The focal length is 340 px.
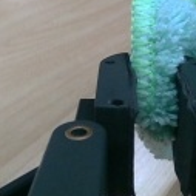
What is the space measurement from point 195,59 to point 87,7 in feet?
0.977

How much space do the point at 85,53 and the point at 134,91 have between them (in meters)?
0.246

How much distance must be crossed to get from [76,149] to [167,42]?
52mm

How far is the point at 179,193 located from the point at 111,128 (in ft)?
0.579

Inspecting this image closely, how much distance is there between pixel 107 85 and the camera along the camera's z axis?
91 mm

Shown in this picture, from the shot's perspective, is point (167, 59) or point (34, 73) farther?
point (34, 73)

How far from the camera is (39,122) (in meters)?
0.271

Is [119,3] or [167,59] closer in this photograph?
[167,59]

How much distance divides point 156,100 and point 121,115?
2.3 cm

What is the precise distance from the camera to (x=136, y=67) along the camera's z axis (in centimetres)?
10.3

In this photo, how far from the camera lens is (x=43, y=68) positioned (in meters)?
0.312

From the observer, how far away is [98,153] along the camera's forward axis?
0.068 meters

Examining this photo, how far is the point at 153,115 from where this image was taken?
99 millimetres

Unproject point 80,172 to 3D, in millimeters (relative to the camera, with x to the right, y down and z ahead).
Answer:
(-3, 14, 63)

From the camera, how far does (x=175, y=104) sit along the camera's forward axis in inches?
3.84

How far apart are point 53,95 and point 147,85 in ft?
0.652

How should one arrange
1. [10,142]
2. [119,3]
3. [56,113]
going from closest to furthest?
[10,142] → [56,113] → [119,3]

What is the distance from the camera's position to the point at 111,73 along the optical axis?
0.098 m

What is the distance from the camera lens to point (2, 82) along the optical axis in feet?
0.976

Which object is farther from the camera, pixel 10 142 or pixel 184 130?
pixel 10 142

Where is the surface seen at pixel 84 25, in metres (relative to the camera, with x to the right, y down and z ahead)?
(-0.014, -0.078, 0.361)

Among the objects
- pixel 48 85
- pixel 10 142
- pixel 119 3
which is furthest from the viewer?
pixel 119 3

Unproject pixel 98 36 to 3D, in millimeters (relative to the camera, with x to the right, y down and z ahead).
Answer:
(1, -65, 351)
